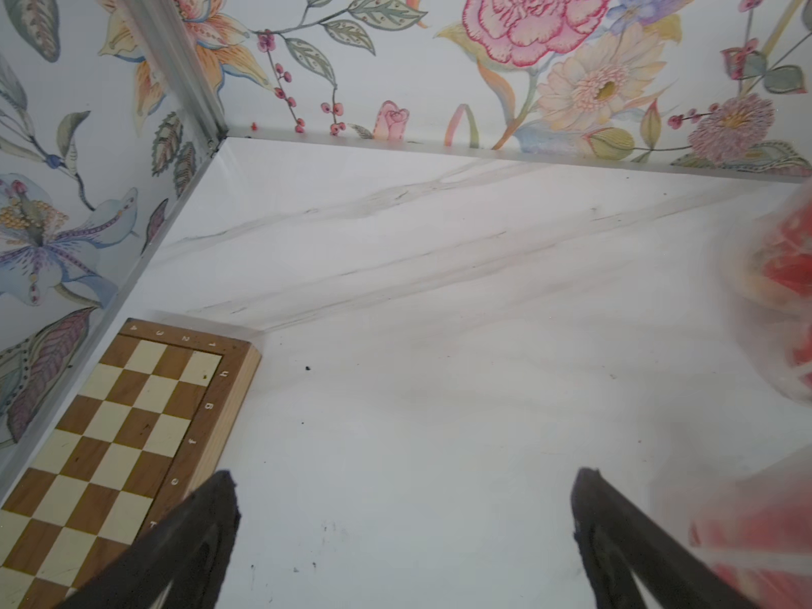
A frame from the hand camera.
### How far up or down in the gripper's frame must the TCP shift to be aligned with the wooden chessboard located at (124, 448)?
down by 0.122 meters

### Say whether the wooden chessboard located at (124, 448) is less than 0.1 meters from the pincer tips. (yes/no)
no

